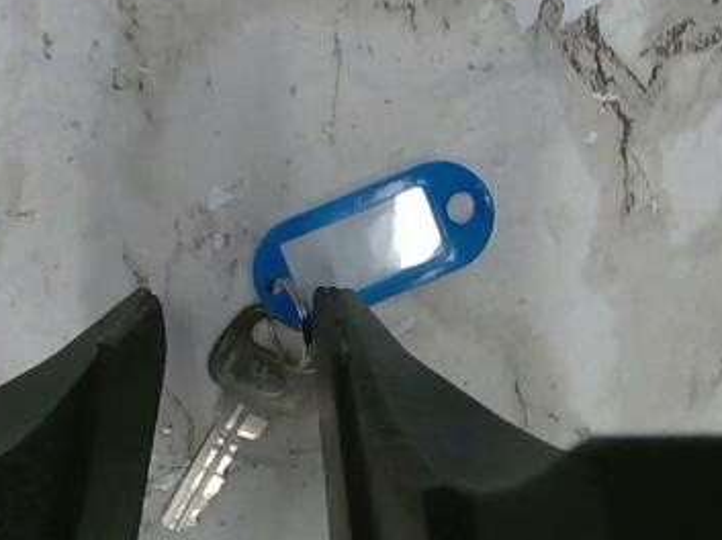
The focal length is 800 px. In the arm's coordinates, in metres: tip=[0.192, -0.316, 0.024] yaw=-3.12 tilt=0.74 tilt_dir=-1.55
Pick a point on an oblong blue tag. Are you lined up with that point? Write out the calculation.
Oblong blue tag: pixel (418, 226)
Going straight down, the gripper lands at: (240, 294)
Offset right in the picture ≈ 0.034 m
Offset up in the picture ≈ 0.013 m
Picture right, in the arm's axes = (cos(yaw), sin(yaw)) = (cos(-3.12), sin(-3.12)) = (-1.000, -0.022)
Picture up, in the arm's axes = (-sin(yaw), cos(yaw)) = (0.022, -1.000)
Move = offset right × picture right + offset up × picture up = 0.034 × (-1.000, -0.022) + 0.013 × (0.022, -1.000) = (-0.034, -0.014) m
New position = tip + move = (0.192, -0.316) + (-0.034, -0.014) = (0.158, -0.330) m
Length of the move = √((-0.034)² + (-0.014)²) = 0.037 m
Lined up (within 0.02 m)? 0.037 ≥ 0.02, so no
